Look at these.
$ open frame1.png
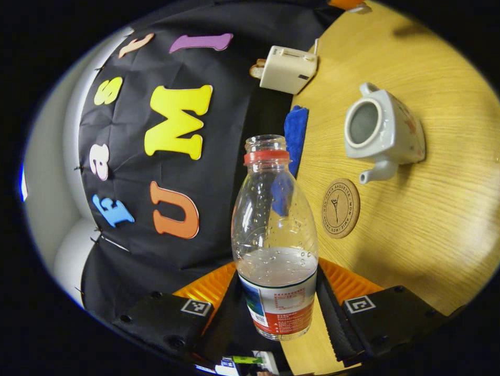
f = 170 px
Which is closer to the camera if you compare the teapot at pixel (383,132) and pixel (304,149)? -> teapot at pixel (383,132)
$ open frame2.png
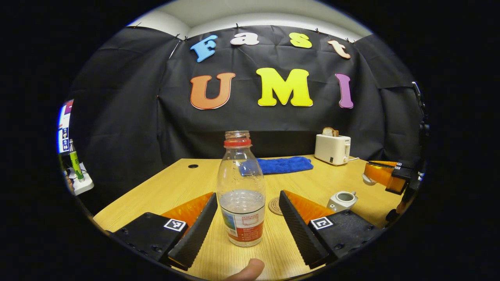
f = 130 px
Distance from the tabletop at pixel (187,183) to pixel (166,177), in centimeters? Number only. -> 11.6
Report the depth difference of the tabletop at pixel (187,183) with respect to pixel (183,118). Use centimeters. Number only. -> -30.2
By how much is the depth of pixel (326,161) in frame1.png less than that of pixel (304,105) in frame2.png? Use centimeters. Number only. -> 39.9
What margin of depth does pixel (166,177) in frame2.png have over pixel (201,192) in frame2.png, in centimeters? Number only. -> 6.3
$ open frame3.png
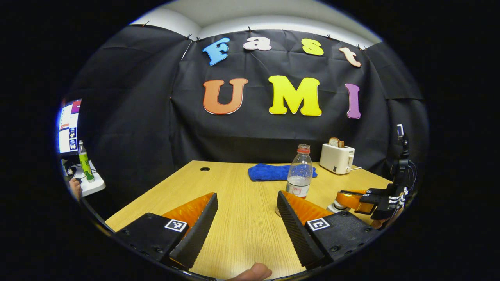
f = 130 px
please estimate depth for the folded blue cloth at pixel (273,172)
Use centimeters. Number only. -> 54.3
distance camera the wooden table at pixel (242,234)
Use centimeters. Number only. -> 20.0
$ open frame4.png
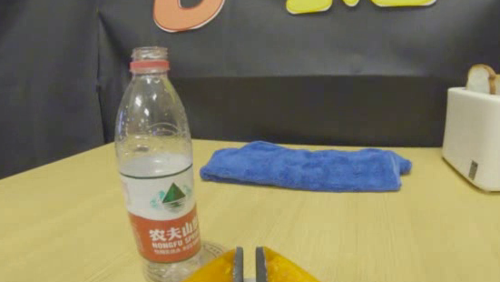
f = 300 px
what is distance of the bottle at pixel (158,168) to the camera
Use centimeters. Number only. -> 19.8
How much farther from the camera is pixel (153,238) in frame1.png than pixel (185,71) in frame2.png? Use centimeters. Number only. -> 11.7
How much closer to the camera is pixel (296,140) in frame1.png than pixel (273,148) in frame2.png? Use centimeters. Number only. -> 27.7
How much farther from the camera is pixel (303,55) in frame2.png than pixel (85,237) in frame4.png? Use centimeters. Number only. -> 34.8
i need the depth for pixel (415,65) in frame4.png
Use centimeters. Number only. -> 53.4
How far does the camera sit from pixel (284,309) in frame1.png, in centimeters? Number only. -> 8.8
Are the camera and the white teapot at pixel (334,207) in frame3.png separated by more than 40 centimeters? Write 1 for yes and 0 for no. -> 0
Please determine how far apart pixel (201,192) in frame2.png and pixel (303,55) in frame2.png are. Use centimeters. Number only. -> 111.2
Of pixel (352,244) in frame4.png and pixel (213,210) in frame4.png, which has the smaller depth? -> pixel (352,244) in frame4.png
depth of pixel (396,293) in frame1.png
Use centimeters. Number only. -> 4.6
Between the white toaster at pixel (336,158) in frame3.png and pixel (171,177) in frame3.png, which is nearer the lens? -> pixel (171,177) in frame3.png
